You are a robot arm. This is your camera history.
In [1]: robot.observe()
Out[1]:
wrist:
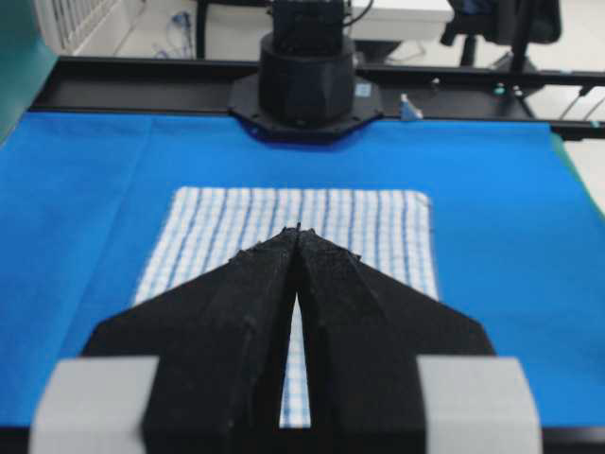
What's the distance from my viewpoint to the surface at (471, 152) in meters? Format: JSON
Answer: {"estimate_m": 0.711}
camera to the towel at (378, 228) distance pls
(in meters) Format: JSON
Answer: {"estimate_m": 0.592}
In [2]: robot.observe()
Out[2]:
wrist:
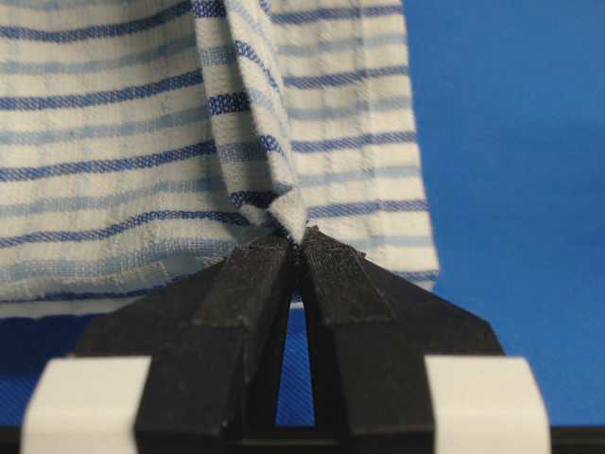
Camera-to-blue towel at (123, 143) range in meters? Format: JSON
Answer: {"estimate_m": 0.185}
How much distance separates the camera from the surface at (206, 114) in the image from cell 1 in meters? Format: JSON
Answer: {"estimate_m": 0.760}
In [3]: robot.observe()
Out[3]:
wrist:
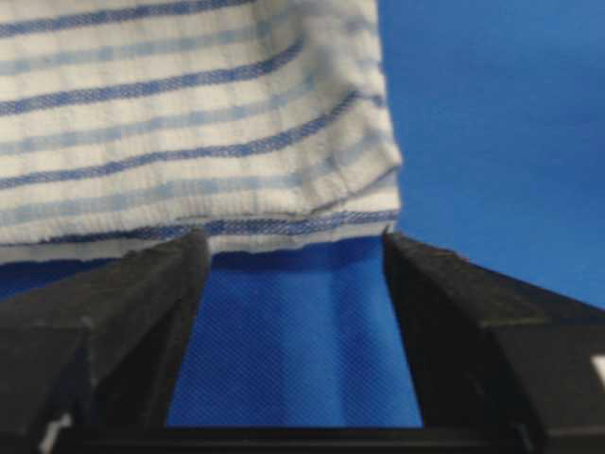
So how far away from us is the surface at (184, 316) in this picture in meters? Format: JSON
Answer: {"estimate_m": 0.143}
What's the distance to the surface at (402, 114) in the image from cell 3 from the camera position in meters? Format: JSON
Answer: {"estimate_m": 0.204}
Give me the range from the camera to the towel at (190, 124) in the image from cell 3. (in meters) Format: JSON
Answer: {"estimate_m": 0.192}
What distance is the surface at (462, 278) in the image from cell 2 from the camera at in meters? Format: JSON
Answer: {"estimate_m": 0.190}
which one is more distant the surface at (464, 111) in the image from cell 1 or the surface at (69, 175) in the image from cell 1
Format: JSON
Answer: {"estimate": "surface at (464, 111) in the image from cell 1"}
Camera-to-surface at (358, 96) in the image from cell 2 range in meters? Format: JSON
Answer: {"estimate_m": 0.190}
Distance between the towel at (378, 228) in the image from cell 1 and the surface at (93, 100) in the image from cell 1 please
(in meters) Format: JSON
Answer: {"estimate_m": 0.431}
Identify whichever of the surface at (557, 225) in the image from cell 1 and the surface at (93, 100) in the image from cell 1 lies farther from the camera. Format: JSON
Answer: {"estimate": "surface at (93, 100) in the image from cell 1"}
